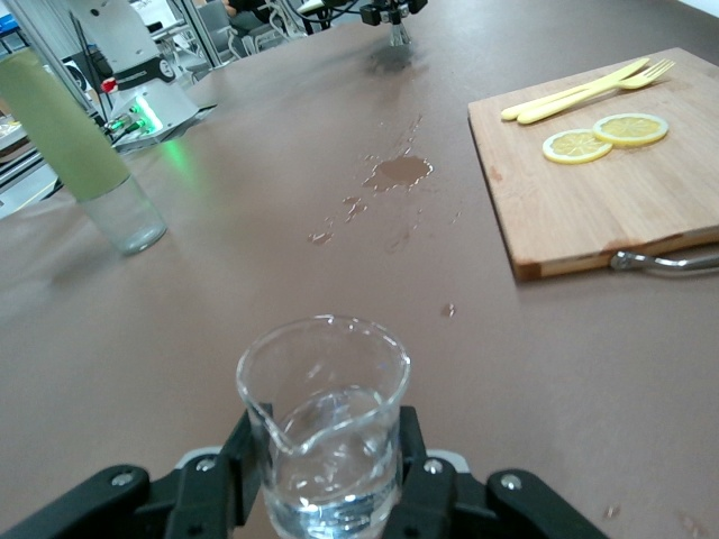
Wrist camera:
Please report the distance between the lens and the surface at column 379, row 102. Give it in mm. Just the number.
712
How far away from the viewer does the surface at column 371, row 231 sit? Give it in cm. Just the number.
42.3
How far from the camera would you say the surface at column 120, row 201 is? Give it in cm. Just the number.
52.5
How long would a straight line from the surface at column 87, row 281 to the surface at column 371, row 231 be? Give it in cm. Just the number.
37.1
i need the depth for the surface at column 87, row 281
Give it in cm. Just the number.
53.5
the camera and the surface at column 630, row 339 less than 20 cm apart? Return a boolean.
false
